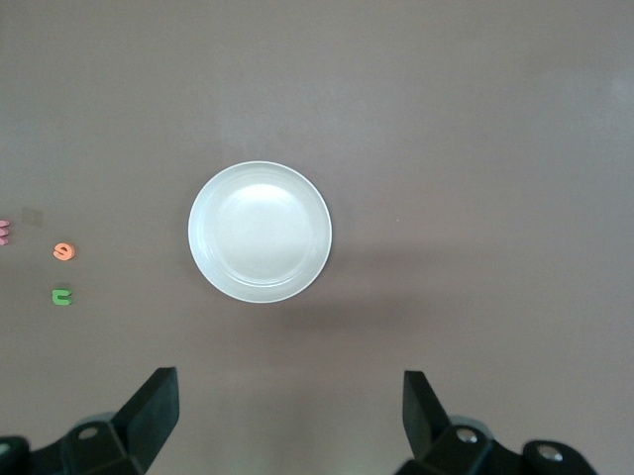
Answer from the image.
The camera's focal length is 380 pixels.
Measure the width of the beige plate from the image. 20.0 centimetres
